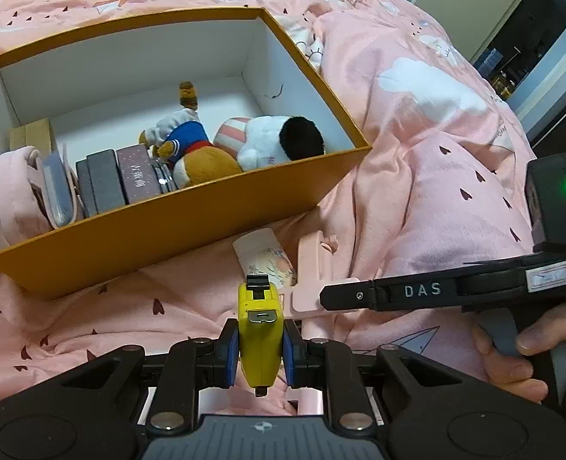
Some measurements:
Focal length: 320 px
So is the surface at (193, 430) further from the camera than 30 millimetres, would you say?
Yep
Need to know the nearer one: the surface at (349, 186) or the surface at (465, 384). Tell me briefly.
The surface at (465, 384) is closer to the camera.
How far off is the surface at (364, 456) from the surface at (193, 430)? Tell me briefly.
Around 35 millimetres, point to point.
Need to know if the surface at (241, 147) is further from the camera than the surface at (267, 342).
Yep
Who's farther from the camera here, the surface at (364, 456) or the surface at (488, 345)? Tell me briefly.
It's the surface at (488, 345).
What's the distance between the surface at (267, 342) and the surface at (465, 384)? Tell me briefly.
Estimated: 84 millimetres.
